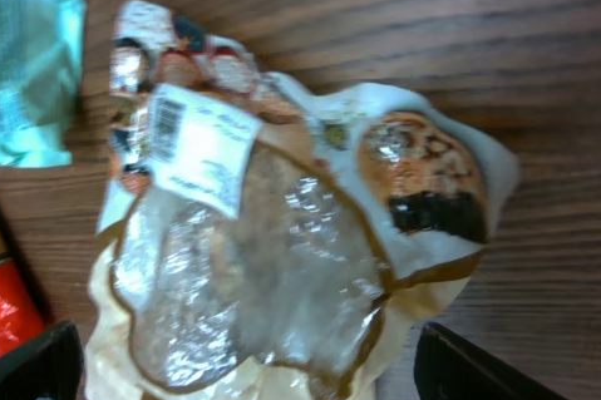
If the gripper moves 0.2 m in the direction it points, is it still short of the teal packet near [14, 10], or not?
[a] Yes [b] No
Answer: [b]
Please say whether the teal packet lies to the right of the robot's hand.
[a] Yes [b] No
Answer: [b]
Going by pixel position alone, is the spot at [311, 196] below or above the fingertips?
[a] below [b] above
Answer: [b]
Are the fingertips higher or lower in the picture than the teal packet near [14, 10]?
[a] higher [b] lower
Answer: [b]
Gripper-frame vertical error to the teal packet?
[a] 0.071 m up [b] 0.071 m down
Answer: [a]
